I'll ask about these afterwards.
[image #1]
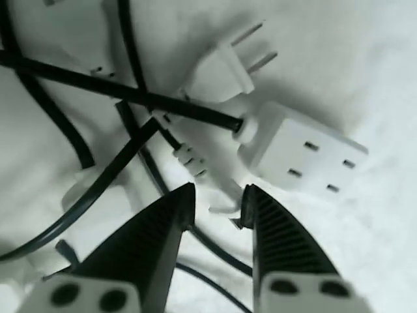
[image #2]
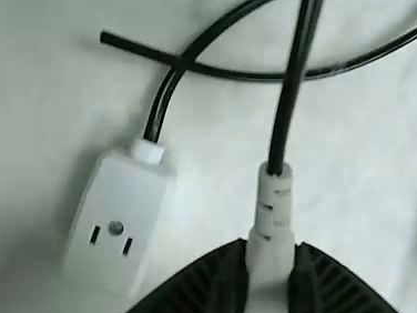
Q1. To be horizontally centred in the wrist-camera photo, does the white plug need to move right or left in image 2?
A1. right

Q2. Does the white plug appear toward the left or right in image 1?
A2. right

